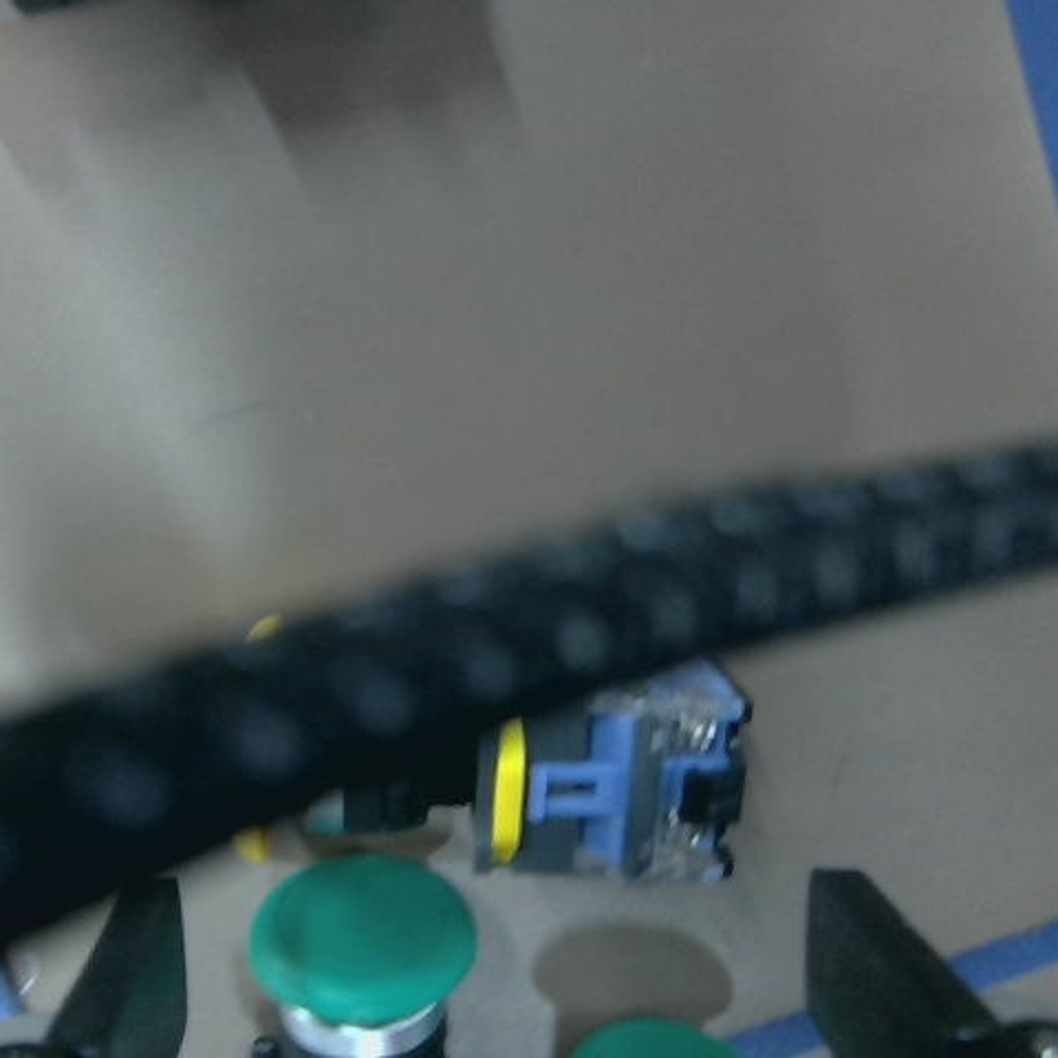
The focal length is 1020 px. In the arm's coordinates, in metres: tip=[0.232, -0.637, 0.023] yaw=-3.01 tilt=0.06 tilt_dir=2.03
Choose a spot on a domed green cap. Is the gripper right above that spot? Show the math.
Domed green cap: pixel (364, 937)
Where the gripper would land: (471, 809)
Error right in the picture: about -0.021 m
Error up in the picture: about -0.019 m
Picture right, in the arm's axes = (cos(yaw), sin(yaw)) = (cos(-3.01), sin(-3.01)) = (-0.991, -0.131)
Picture up, in the arm's axes = (-sin(yaw), cos(yaw)) = (0.131, -0.991)
Move = error right * picture right + error up * picture up = -0.021 * (-0.991, -0.131) + (-0.019) * (0.131, -0.991) = (0.018, 0.022) m
Target = tip + move = (0.232, -0.637) + (0.018, 0.022) = (0.250, -0.615) m
Length of the move = sqrt(0.018^2 + 0.022^2) = 0.028 m
Lined up (within 0.02 m)? 0.028 >= 0.02, so no
